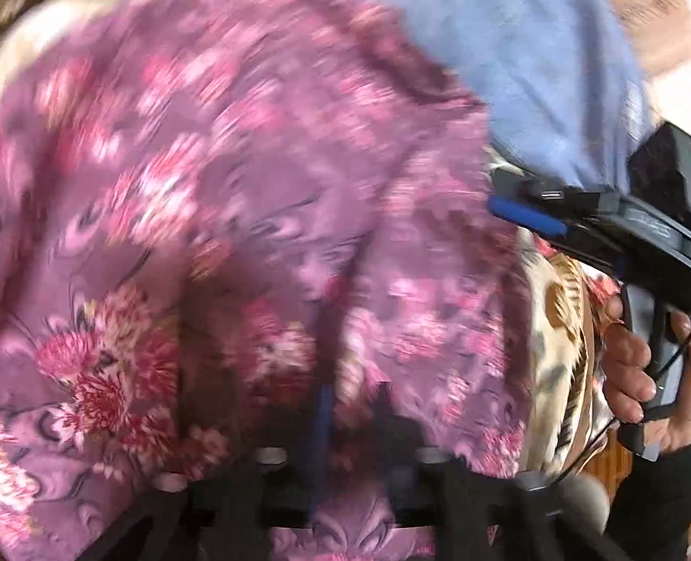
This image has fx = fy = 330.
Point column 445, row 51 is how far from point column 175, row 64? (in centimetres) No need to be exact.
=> I'd say 35 centimetres.
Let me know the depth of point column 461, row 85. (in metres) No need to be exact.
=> Approximately 0.35 metres.
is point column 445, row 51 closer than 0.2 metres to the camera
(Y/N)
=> N
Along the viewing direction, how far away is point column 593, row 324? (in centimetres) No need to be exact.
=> About 59 centimetres from the camera.
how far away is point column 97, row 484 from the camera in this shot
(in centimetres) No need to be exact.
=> Roughly 7 centimetres from the viewpoint.
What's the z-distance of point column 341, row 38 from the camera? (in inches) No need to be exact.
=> 12 inches from the camera.
